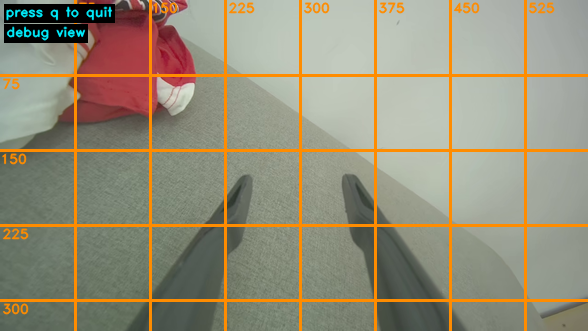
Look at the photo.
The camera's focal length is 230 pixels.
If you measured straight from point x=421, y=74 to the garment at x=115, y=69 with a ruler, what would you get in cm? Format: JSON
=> {"result_cm": 58.8}
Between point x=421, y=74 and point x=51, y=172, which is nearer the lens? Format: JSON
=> {"result": "point x=51, y=172"}
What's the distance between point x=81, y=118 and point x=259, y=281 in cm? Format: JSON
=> {"result_cm": 19.1}
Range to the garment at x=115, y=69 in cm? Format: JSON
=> {"result_cm": 16.1}
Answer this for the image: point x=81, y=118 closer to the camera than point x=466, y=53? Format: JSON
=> {"result": true}
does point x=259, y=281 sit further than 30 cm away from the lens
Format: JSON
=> {"result": false}
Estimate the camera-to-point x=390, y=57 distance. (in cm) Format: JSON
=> {"result_cm": 50.8}
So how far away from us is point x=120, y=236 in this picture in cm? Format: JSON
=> {"result_cm": 14.5}
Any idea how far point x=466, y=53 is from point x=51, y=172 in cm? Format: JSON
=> {"result_cm": 70.7}
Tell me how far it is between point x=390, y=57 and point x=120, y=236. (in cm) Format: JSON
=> {"result_cm": 59.1}
